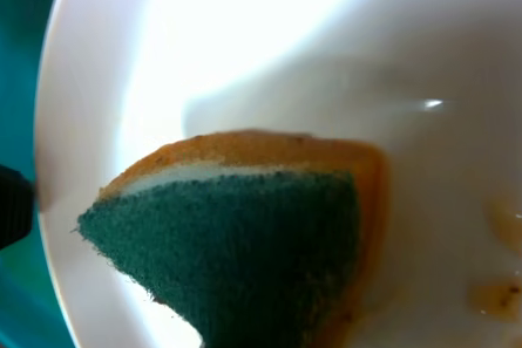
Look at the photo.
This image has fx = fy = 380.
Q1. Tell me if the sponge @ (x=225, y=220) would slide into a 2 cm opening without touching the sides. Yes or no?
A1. no

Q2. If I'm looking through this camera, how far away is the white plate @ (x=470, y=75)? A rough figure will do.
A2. 7 cm

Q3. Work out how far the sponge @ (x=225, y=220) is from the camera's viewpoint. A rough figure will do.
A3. 6 cm

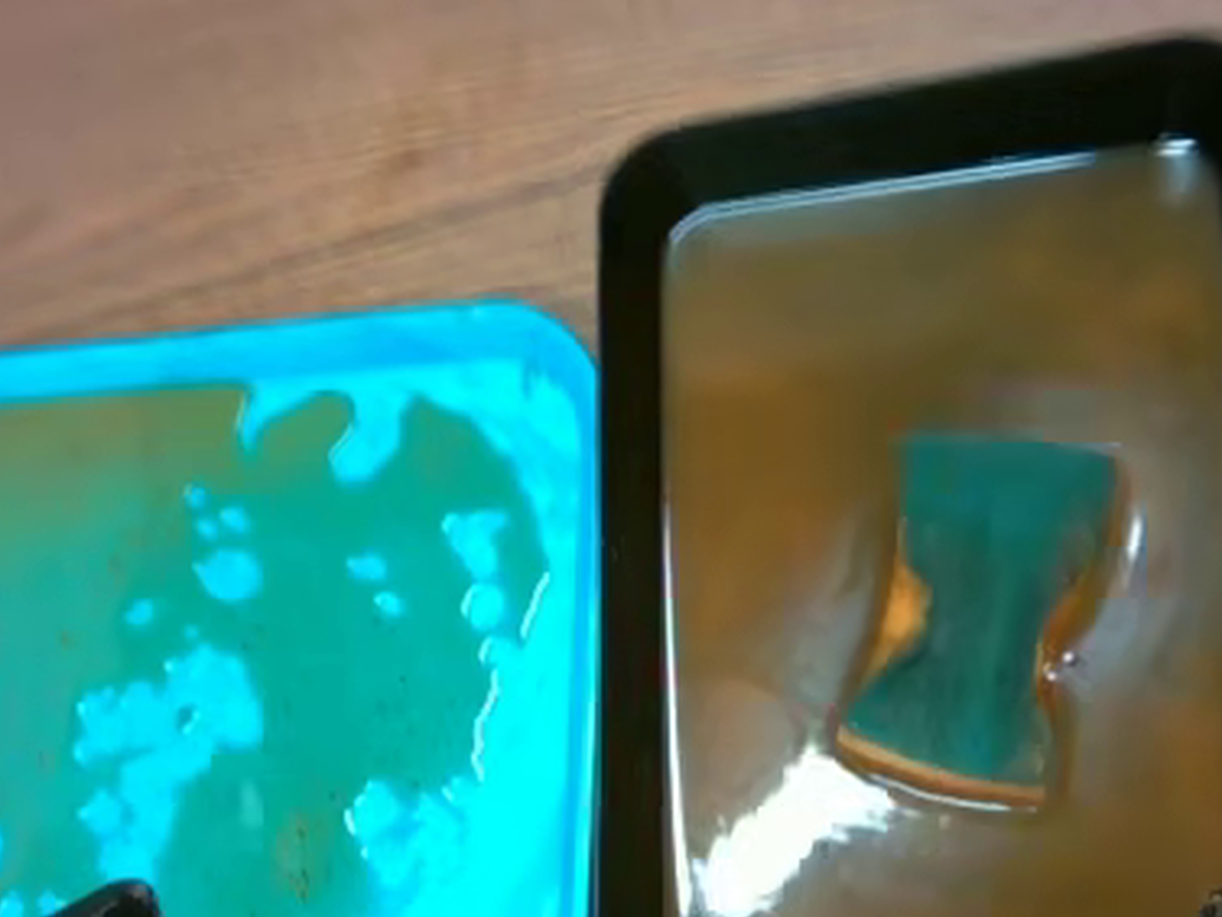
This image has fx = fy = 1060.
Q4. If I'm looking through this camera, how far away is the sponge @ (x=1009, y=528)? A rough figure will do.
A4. 27 cm

